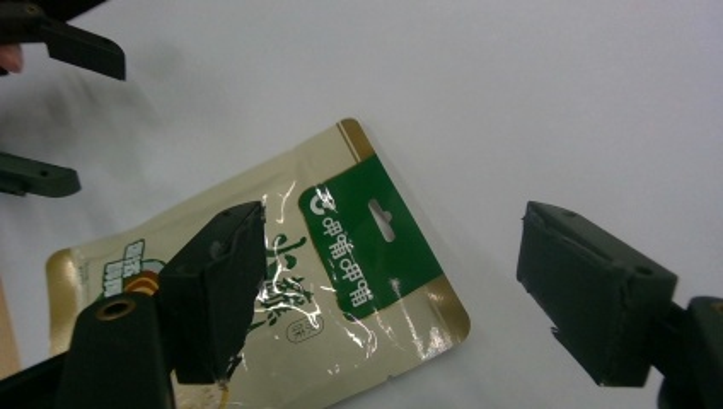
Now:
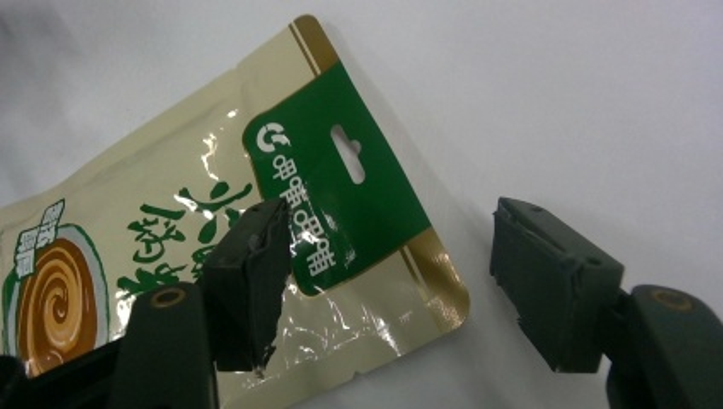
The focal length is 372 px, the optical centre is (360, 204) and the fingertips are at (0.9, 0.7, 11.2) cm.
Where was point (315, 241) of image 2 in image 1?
[356, 282]
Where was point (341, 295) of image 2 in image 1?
[377, 321]
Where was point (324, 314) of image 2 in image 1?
[362, 334]
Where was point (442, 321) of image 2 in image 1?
[451, 337]
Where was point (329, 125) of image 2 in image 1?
[367, 199]
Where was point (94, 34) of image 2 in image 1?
[172, 111]
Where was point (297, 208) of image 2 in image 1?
[343, 257]
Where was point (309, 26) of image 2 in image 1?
[352, 126]
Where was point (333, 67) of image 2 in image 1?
[370, 157]
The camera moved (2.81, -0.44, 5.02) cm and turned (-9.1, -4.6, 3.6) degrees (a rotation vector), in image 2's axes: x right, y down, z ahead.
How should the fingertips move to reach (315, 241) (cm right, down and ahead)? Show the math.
Match in image 1: (356, 282)
Lens distortion: small
With the camera's turn undone = (356, 282) rotated by (9.1, 4.6, -3.6) degrees = (389, 221)
Parallax in x = 389 - 315 = 74 px
Pixels from centre = 389 - 360 = 29 px
Depth = (focal length · move right - pixels from centre · move ahead) / parallax = (372 · 2.81 - 29 · 5.02) / 74 = (1045.32 - 145.58) / 74 = 899.74 / 74 = 12.2 cm
Right of the camera = (x - centre x) · depth / focal length = (315 - 360) · 12.2 / 372 = -1.5 cm
Down from the camera = (y - centre y) · depth / focal length = (241 - 204) · 12.2 / 372 = 1.2 cm
Offset = (right, down, depth) - fingertips = (-1.5, 1.2, 12.2) - (0.9, 0.7, 11.2) = (-2.4, 0.5, 1.0) cm
Between the fingers? maybe
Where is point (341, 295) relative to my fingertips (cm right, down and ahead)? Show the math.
Match in image 1: (377, 321)
Lens distortion: small
With the camera's turn undone = (377, 321) rotated by (9.1, 4.6, -3.6) degrees = (411, 257)
Parallax in x = 411 - 341 = 70 px
Pixels from centre = 411 - 360 = 51 px
Depth = (focal length · move right - pixels from centre · move ahead) / parallax = (372 · 2.81 - 51 · 5.02) / 70 = (1045.32 - 256.02) / 70 = 789.3 / 70 = 11.3 cm
Right of the camera = (x - centre x) · depth / focal length = (341 - 360) · 11.3 / 372 = -0.6 cm
Down from the camera = (y - centre y) · depth / focal length = (295 - 204) · 11.3 / 372 = 2.8 cm
Offset = (right, down, depth) - fingertips = (-0.6, 2.8, 11.3) - (0.9, 0.7, 11.2) = (-1.5, 2.1, 0.1) cm
Between the fingers? no
